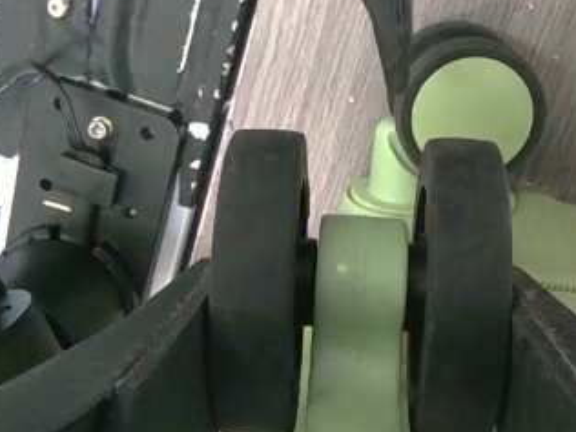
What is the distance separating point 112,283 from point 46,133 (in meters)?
0.073

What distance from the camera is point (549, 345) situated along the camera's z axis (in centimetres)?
10.0

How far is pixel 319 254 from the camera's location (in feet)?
0.436

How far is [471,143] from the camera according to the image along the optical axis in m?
0.136

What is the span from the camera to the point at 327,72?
1.096 feet

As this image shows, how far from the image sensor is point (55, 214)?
0.377 metres

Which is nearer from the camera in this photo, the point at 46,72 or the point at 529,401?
the point at 529,401

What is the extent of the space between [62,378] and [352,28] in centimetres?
25.5

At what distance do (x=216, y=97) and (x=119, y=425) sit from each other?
0.891 feet

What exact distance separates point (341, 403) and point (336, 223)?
0.030 metres

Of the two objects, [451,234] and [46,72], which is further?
[46,72]

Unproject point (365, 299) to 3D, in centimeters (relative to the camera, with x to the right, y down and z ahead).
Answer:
(1.3, 1.4, 12.9)

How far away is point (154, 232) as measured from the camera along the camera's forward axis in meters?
0.374

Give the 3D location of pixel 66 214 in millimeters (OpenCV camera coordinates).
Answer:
(-101, -1, 377)

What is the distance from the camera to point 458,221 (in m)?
0.124

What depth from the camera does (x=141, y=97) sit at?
1.165 feet

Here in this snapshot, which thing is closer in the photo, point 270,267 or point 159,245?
point 270,267

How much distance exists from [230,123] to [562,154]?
0.145m

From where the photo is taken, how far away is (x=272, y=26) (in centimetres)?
33.1

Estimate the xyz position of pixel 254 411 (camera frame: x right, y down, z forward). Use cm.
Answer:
(-0.5, 3.1, 12.8)

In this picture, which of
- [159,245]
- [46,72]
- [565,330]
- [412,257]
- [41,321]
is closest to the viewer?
[565,330]

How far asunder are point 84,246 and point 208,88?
0.095 m

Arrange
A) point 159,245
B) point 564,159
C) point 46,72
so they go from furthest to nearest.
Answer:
point 159,245 → point 46,72 → point 564,159
